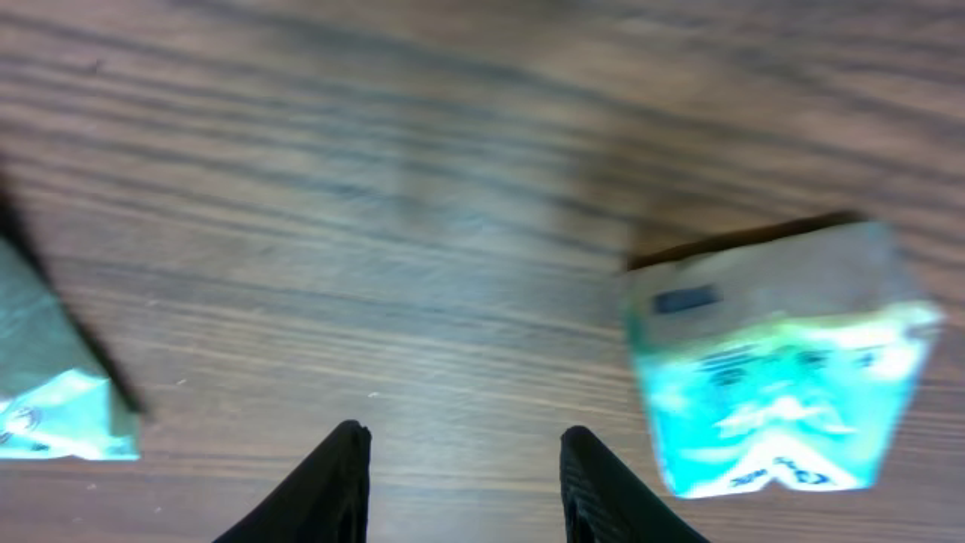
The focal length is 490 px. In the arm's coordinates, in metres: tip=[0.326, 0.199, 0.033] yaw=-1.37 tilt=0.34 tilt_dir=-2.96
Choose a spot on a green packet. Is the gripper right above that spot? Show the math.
Green packet: at (68, 417)
Spot straight below the gripper: (478, 304)
Offset right in the image ≈ -0.114 m
Offset up in the image ≈ -0.032 m
Image right, in the arm's axes = (cos(yaw), sin(yaw)) = (cos(-1.37), sin(-1.37)) = (0.199, -0.980)
Image up, in the arm's axes = (-sin(yaw), cos(yaw)) = (0.980, 0.199)
Move = offset right × image right + offset up × image up = -0.114 × (0.199, -0.980) + (-0.032) × (0.980, 0.199) = (-0.054, 0.105) m
New position = tip + move = (0.326, 0.199) + (-0.054, 0.105) = (0.272, 0.304) m
Distance to move = √((-0.054)² + 0.105²) = 0.118 m
Lined up (within 0.02 m)? 0.118 ≥ 0.02, so no
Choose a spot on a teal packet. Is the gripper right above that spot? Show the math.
Teal packet: at (781, 323)
Spot straight below the gripper: (478, 304)
Offset right in the image ≈ 0.059 m
Offset up in the image ≈ 0.018 m, ignoring height (the point only appears below the landing spot because of the viewpoint)
Image right, in the arm's axes = (cos(yaw), sin(yaw)) = (cos(-1.37), sin(-1.37)) = (0.199, -0.980)
Image up, in the arm's axes = (-sin(yaw), cos(yaw)) = (0.980, 0.199)
Move = offset right × image right + offset up × image up = 0.059 × (0.199, -0.980) + 0.018 × (0.980, 0.199) = (0.029, -0.054) m
New position = tip + move = (0.326, 0.199) + (0.029, -0.054) = (0.355, 0.145) m
Distance to move = √(0.029² + (-0.054)²) = 0.061 m
Lined up (within 0.02 m)? 0.061 ≥ 0.02, so no
